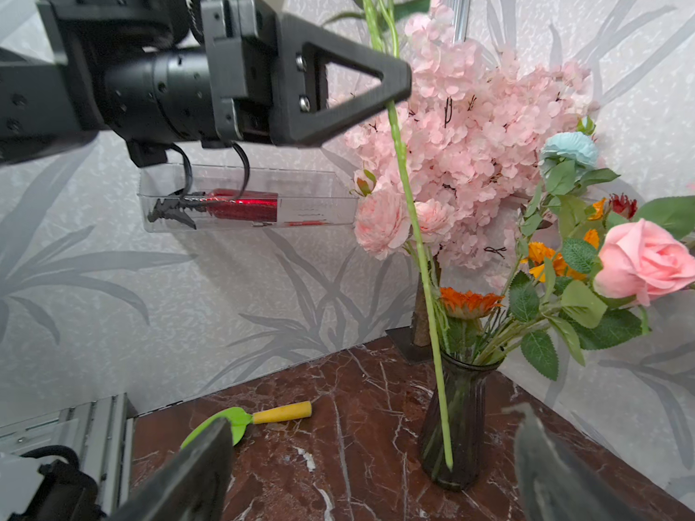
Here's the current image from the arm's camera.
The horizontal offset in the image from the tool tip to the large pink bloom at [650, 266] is 18.3 cm to the right.
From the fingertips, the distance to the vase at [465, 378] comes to 37.9 cm.
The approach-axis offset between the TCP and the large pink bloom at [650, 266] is 12.2 cm.
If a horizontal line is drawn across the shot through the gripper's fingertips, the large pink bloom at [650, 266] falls above it.
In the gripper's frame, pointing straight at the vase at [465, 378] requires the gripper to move down.
